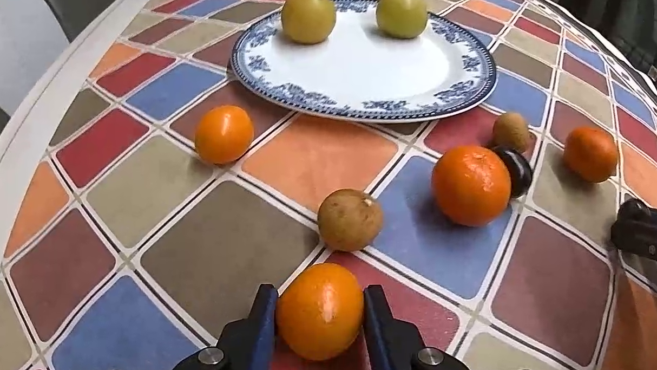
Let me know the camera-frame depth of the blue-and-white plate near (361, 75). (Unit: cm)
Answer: 23.3 cm
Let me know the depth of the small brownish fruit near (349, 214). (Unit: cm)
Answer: 13.7 cm
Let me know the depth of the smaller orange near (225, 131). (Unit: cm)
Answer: 17.0 cm
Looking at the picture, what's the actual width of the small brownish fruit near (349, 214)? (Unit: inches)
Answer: 1.1 in
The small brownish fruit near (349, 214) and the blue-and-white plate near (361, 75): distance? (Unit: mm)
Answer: 141 mm
